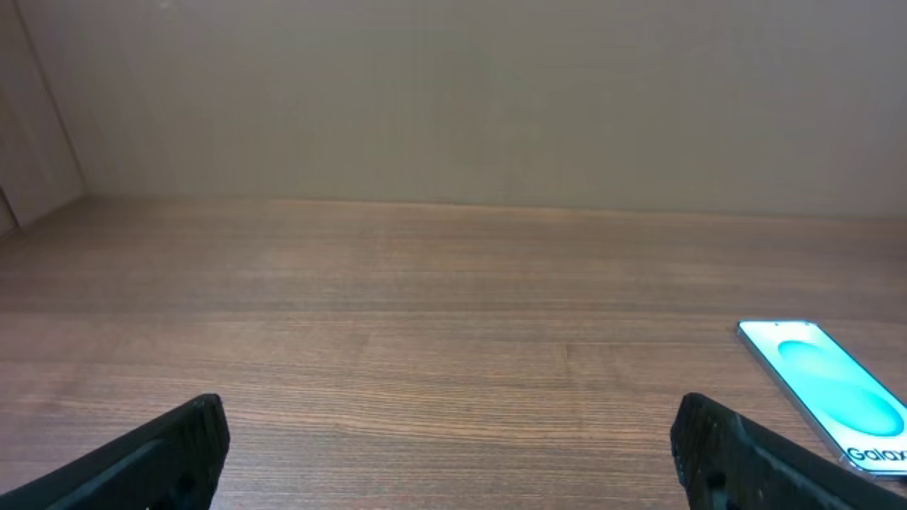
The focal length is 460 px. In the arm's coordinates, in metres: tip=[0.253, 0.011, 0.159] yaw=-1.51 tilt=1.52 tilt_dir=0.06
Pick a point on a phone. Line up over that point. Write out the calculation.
Phone: at (855, 412)
Where the gripper would land: below the image
Gap right in the image ~ 0.280 m
Gap up in the image ~ 0.155 m
Image right, in the arm's axes = (cos(yaw), sin(yaw)) = (cos(-1.51), sin(-1.51)) = (0.061, -0.998)
Image up, in the arm's axes = (-sin(yaw), cos(yaw)) = (0.998, 0.061)
Move = gap right * image right + gap up * image up = 0.280 * (0.061, -0.998) + 0.155 * (0.998, 0.061) = (0.172, -0.270) m
Goal = tip + move = (0.253, 0.011) + (0.172, -0.270) = (0.425, -0.259) m
Length of the move = sqrt(0.172**2 + (-0.270)**2) = 0.320 m
Lined up to begin with (within 0.02 m)? 0.320 >= 0.02, so no
